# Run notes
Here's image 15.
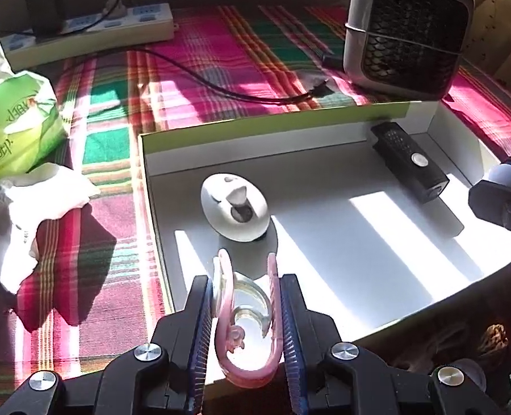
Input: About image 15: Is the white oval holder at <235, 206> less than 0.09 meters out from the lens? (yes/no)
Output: No.
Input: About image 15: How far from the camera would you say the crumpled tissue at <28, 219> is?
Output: 0.170 meters.
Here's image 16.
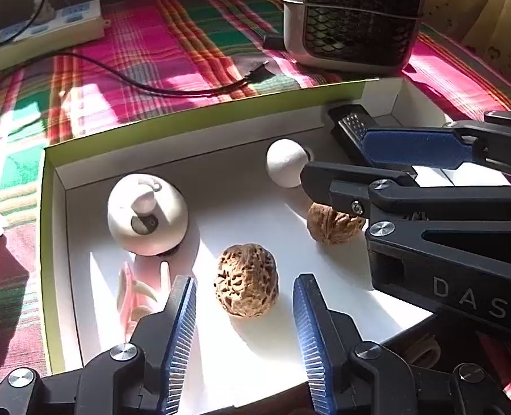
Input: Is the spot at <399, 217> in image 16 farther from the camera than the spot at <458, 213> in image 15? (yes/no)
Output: No.
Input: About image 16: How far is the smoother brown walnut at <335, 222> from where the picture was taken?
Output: 0.165 meters.
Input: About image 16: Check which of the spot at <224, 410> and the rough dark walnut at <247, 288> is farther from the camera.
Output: The rough dark walnut at <247, 288>.
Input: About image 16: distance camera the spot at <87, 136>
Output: 0.169 meters.
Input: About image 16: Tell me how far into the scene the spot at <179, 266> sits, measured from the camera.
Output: 0.165 meters.
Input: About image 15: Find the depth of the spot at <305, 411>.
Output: 0.066 meters.
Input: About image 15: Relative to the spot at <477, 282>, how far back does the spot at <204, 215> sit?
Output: 0.058 meters.
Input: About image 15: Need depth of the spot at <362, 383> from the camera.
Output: 0.068 meters.
